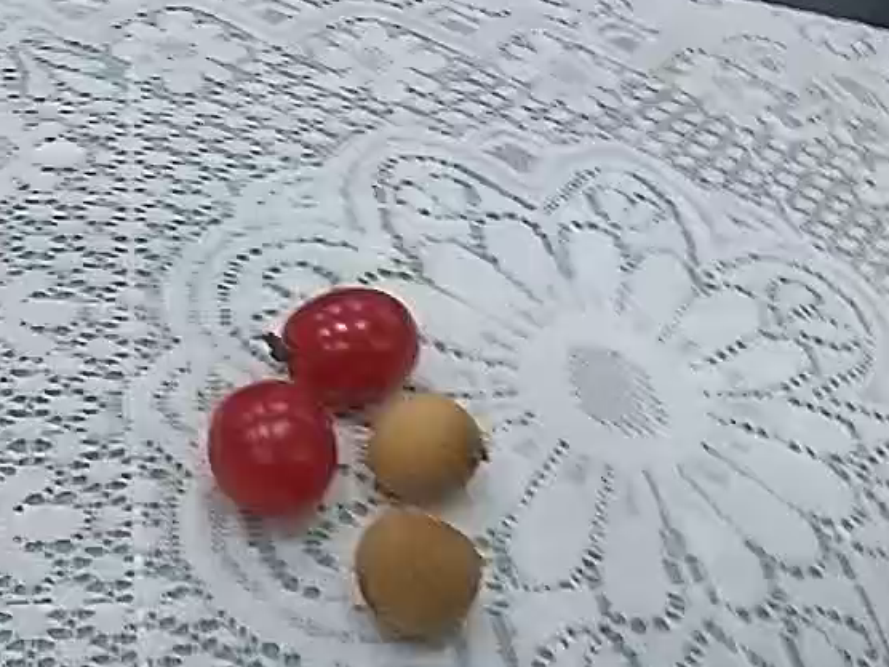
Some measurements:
How wide does the small brown fruit at (x=411, y=565) measure?
(A) 2.7 centimetres (B) 1.5 centimetres (C) 4.9 centimetres
(A)
